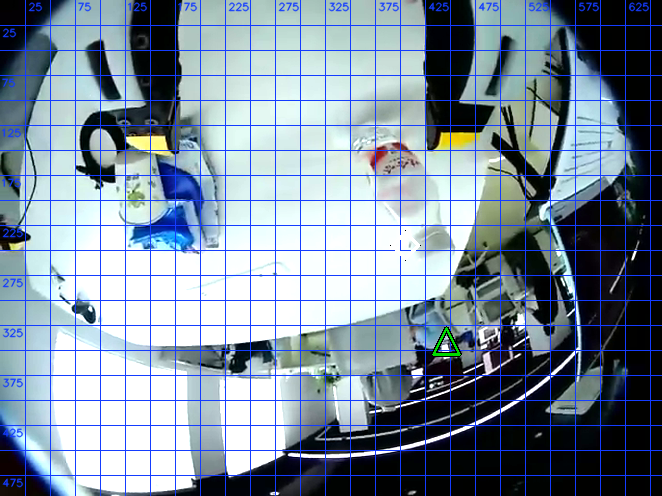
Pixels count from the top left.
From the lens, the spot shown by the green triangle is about 187.8 centimeters away.
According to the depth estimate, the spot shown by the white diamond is 44.5 centimeters from the camera.
